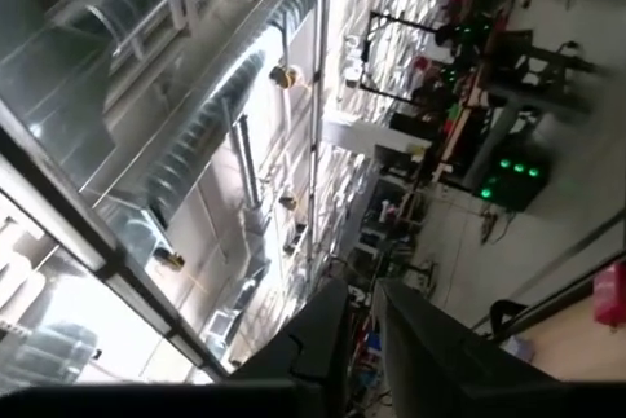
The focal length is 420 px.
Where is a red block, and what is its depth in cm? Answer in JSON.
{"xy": [620, 293], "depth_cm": 44.2}
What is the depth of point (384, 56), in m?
4.463
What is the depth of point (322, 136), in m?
5.000
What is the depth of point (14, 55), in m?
1.749
